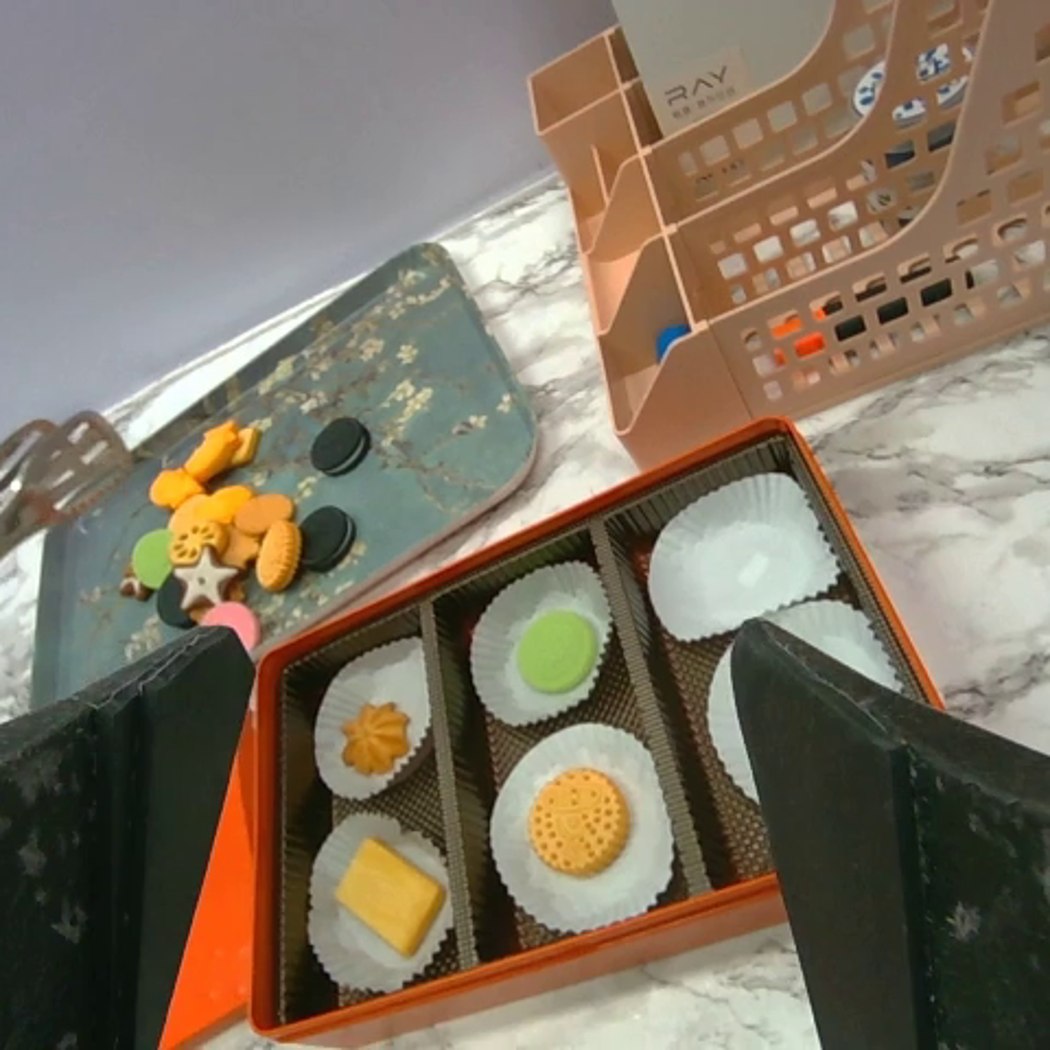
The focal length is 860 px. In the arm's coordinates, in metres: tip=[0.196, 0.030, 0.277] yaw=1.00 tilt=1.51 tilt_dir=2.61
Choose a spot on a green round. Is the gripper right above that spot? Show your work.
Green round: pixel (558, 646)
Spot straight below the gripper: (822, 925)
Gap right in the image ≈ -0.105 m
Gap up in the image ≈ 0.147 m
Image right, in the arm's axes = (cos(yaw), sin(yaw)) = (cos(1.00), sin(1.00)) = (0.540, 0.841)
Image up, in the arm's axes = (-sin(yaw), cos(yaw)) = (-0.841, 0.540)
Move = gap right × image right + gap up × image up = -0.105 × (0.540, 0.841) + 0.147 × (-0.841, 0.540) = (-0.180, -0.009) m
New position = tip + move = (0.196, 0.030) + (-0.180, -0.009) = (0.016, 0.021) m
Distance to move = √((-0.180)² + (-0.009)²) = 0.180 m
Lined up (within 0.02 m)? 0.180 ≥ 0.02, so no
